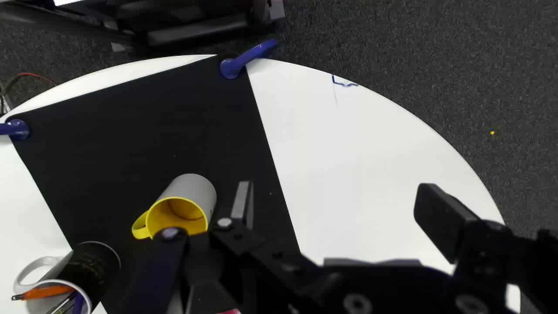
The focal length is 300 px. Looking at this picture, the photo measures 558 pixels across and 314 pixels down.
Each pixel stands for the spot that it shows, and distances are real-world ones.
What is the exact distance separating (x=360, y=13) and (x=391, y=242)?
931 millimetres

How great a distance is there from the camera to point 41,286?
1.361ft

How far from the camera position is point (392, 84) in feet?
3.98

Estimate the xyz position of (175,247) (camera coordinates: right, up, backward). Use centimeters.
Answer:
(-3.4, -3.1, -10.1)

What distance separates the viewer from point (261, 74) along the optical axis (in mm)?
443

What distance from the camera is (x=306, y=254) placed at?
532 millimetres

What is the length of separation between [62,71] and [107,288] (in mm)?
1010

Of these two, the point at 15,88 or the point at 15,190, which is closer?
the point at 15,190

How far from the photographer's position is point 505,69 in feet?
3.98

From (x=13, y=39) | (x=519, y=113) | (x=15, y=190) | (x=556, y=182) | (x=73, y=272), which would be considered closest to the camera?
(x=73, y=272)

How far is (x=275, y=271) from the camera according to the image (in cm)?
8.5

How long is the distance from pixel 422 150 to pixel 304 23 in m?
0.83

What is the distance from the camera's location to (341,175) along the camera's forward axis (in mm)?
493

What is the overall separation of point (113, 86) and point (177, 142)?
0.12m

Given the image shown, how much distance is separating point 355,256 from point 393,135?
22.7 centimetres

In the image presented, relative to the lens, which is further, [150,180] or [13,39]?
[13,39]

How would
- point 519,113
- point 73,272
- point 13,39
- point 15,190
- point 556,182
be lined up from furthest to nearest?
1. point 556,182
2. point 519,113
3. point 13,39
4. point 15,190
5. point 73,272

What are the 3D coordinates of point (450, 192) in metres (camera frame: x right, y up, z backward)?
(0.299, -0.060, -0.508)

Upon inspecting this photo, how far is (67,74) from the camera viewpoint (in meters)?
1.14

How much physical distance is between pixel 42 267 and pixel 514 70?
5.334 feet

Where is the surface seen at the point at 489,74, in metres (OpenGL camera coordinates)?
(0.873, 0.334, -1.214)

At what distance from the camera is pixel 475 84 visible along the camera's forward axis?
1.22 m

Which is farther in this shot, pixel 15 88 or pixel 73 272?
pixel 15 88
